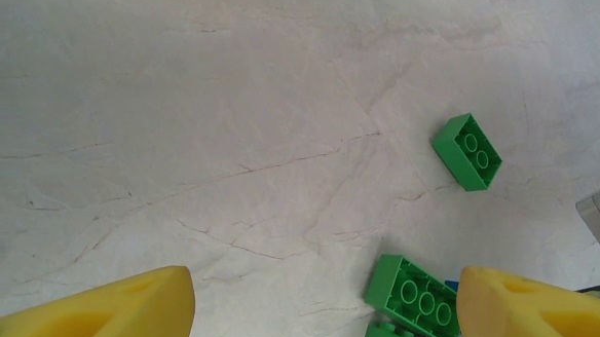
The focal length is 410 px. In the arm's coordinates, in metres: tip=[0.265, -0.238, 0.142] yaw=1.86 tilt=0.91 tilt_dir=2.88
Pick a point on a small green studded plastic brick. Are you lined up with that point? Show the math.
Small green studded plastic brick: pixel (467, 152)
Going straight down, the gripper lands at: (179, 271)
Gap right in the picture ≈ 0.188 m
Gap up in the picture ≈ 0.077 m
Picture right, in the arm's axes = (cos(yaw), sin(yaw)) = (cos(1.86), sin(1.86)) = (-0.285, 0.958)
Picture up, in the arm's axes = (-sin(yaw), cos(yaw)) = (-0.958, -0.285)
Move = gap right × picture right + gap up × picture up = 0.188 × (-0.285, 0.958) + 0.077 × (-0.958, -0.285) = (-0.127, 0.158) m
New position = tip + move = (0.265, -0.238) + (-0.127, 0.158) = (0.138, -0.080) m
Length of the move = √((-0.127)² + 0.158²) = 0.203 m
Lined up (within 0.02 m)? 0.203 ≥ 0.02, so no
